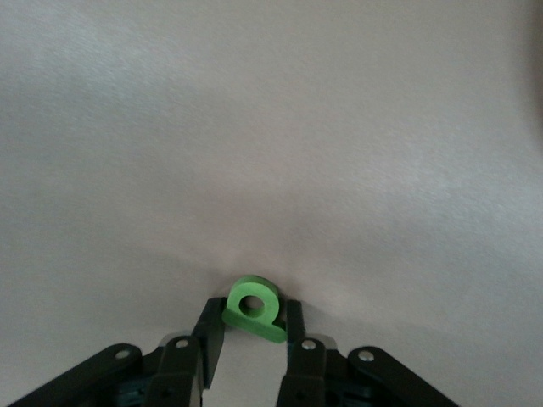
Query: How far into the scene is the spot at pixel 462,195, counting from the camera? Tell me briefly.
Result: Somewhere near 14.5 centimeters.
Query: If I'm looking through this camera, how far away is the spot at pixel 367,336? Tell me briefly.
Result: Around 15.5 centimeters.
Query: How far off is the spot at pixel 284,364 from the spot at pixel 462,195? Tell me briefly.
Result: Looks like 11.3 centimeters.
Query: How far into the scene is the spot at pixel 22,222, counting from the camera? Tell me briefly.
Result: About 14.7 centimeters.
